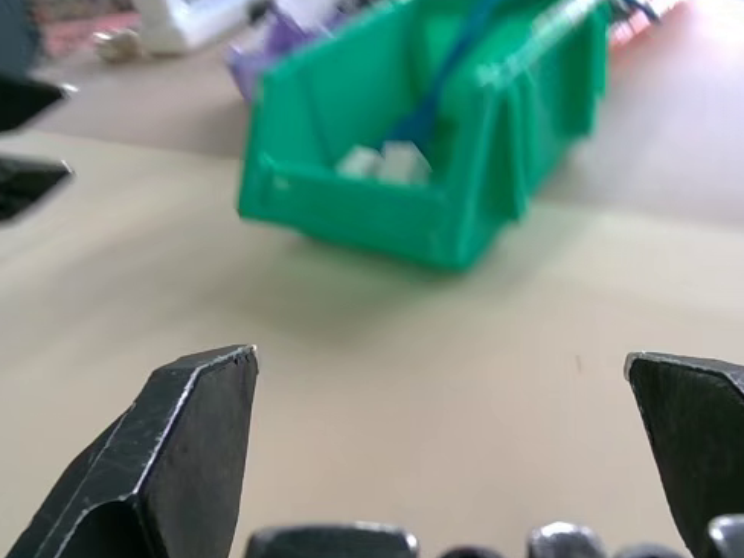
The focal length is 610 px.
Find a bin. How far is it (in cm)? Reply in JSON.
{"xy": [520, 96], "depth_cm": 23.1}
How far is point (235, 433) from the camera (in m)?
0.090
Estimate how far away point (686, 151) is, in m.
0.270
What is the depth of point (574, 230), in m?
0.250
